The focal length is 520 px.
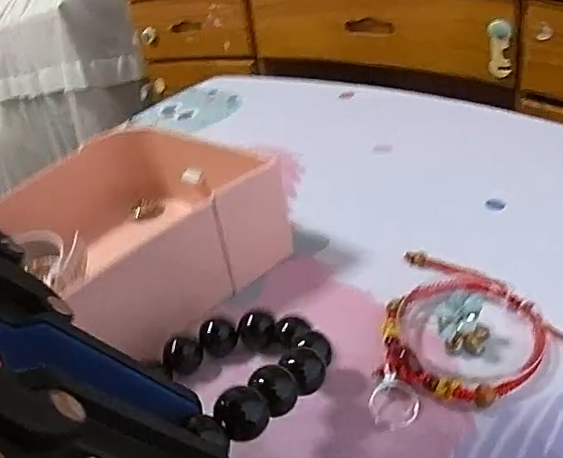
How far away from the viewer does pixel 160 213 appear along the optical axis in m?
0.296

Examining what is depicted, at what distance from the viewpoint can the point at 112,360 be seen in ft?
0.384

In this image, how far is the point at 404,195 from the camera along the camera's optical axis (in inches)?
10.98

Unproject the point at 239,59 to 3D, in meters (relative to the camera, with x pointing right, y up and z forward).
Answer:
(-0.085, 0.351, 1.022)

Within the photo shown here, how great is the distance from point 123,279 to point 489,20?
712 mm

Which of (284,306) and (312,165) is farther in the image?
(312,165)

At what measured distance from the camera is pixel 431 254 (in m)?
0.232

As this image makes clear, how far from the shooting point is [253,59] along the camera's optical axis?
39.64 inches

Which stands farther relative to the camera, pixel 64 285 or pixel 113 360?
pixel 64 285

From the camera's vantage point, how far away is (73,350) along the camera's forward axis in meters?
0.111

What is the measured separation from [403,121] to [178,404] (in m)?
0.293

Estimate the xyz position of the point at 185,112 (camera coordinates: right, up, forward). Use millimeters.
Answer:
(-84, 106, 452)

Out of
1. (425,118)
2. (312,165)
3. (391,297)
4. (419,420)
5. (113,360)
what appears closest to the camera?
(113,360)

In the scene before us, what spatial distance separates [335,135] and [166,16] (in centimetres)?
86.0

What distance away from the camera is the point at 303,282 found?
0.747 ft

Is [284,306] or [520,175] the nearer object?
[284,306]

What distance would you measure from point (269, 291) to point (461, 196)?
12.1cm

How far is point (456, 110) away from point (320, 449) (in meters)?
0.304

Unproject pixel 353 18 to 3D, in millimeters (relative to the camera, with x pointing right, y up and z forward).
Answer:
(114, 365, 830)

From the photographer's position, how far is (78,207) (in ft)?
0.944

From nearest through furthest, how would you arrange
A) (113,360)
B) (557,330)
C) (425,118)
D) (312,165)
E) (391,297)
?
(113,360) → (557,330) → (391,297) → (312,165) → (425,118)

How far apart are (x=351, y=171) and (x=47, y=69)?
1209mm

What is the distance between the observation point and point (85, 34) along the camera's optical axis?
1157mm
